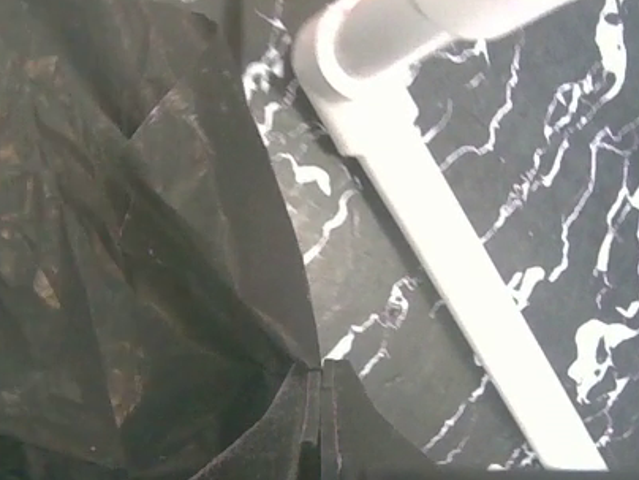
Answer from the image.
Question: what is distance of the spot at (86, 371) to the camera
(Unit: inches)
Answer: 9.5 inches.

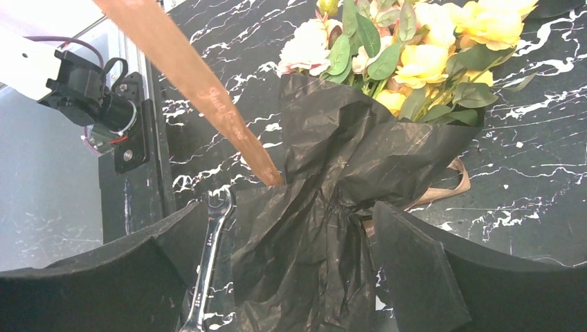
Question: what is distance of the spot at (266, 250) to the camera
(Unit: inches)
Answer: 12.6 inches.

